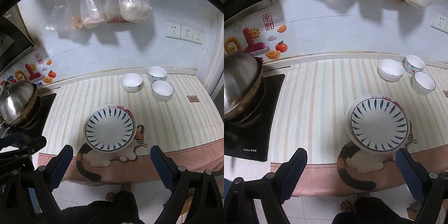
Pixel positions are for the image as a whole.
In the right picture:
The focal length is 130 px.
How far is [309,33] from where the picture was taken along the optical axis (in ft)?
1.518

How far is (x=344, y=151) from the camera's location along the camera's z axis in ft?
1.214

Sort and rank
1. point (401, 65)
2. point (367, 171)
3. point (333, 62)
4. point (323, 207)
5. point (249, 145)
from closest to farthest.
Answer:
1. point (367, 171)
2. point (249, 145)
3. point (401, 65)
4. point (333, 62)
5. point (323, 207)

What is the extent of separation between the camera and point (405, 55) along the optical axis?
556 mm

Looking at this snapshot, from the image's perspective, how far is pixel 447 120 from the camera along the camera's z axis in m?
0.393

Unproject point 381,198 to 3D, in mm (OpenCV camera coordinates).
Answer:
(372, 754, 875)

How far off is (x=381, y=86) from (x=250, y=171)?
608mm

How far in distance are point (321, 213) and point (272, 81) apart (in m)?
1.060

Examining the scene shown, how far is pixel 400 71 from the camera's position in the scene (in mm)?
477

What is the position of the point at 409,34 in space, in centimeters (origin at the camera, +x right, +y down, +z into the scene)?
(33.0, -36.9, 44.5)

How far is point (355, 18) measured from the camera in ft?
1.345

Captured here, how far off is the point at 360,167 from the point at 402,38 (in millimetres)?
580

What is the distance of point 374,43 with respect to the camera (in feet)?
1.690

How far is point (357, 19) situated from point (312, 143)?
49.7cm

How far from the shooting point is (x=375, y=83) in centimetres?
50.2

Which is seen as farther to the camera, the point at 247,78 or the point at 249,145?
the point at 249,145

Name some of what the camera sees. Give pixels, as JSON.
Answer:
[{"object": "pot", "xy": [230, 85]}]

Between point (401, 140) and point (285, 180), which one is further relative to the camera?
point (401, 140)
